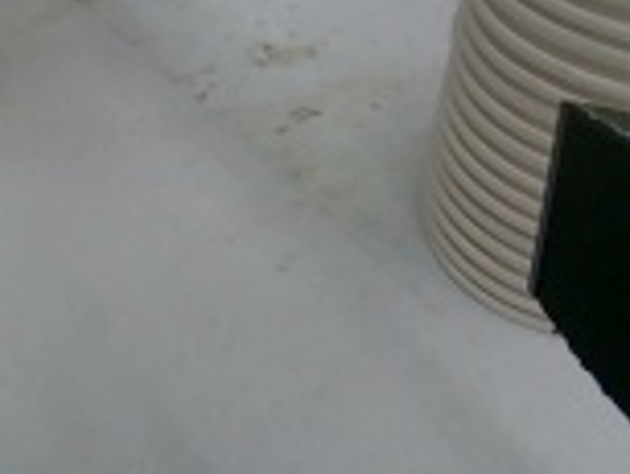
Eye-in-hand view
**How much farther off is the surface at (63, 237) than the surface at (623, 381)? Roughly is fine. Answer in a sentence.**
From the viewpoint, the surface at (63, 237) is farther than the surface at (623, 381) by approximately 0.12 meters.

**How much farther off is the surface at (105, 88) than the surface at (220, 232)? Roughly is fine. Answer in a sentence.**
From the viewpoint, the surface at (105, 88) is farther than the surface at (220, 232) by approximately 0.04 meters.

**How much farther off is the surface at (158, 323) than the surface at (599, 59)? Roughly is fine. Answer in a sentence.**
From the viewpoint, the surface at (158, 323) is farther than the surface at (599, 59) by approximately 0.04 meters.

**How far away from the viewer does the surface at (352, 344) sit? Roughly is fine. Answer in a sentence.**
The camera sees the surface at (352, 344) at a depth of 0.20 meters.

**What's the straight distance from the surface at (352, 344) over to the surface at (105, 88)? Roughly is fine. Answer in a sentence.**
The 3D distance between the surface at (352, 344) and the surface at (105, 88) comes to 0.11 meters.

